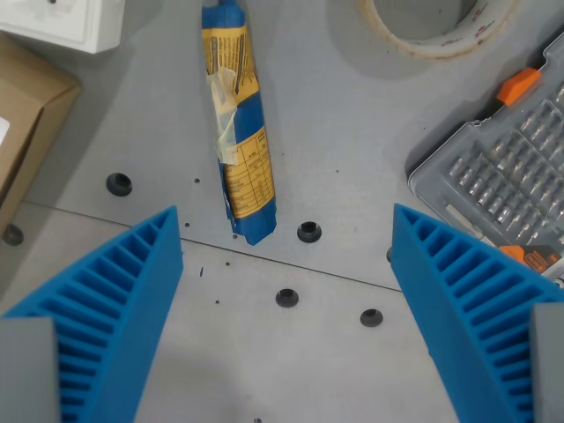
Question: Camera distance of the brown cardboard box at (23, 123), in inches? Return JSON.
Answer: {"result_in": 11.7}

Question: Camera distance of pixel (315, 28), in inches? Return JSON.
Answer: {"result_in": 13.1}

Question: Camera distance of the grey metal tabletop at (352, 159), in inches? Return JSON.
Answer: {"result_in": 14.6}

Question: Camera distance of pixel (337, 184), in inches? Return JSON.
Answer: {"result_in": 14.9}

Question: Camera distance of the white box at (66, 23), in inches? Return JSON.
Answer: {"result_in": 11.4}

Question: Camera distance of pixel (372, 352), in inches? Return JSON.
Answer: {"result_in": 17.4}

